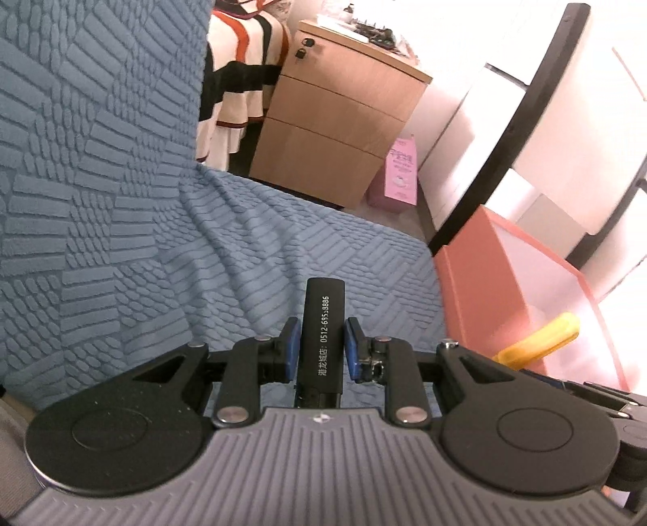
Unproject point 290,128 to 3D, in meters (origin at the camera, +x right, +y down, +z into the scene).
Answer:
(-0.102, -0.391, 0.890)

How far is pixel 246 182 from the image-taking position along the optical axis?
0.407 meters

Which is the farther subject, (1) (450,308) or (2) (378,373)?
(1) (450,308)

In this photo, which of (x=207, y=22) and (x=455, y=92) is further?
(x=455, y=92)

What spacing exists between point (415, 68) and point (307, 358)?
0.870m

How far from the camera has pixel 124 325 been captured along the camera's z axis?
0.219 m

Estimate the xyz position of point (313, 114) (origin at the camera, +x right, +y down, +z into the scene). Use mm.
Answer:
(-30, -422, 853)

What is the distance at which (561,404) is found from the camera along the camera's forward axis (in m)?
0.050

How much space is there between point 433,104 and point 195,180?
3.991 ft

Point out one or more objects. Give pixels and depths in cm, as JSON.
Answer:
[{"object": "box", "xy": [481, 291], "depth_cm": 32.0}, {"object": "yellow handle", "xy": [542, 338], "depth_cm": 15.5}, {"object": "blue textured sofa cover", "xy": [251, 259], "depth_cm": 32.2}]

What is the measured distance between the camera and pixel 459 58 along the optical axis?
1019 mm

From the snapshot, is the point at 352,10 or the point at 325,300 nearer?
the point at 325,300

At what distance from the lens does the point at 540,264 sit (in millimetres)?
422

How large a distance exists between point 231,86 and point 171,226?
39.6 centimetres

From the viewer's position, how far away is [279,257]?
33.8 centimetres

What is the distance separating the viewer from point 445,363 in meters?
0.083

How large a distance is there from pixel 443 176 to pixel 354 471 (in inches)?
53.04

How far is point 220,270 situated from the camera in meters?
0.300
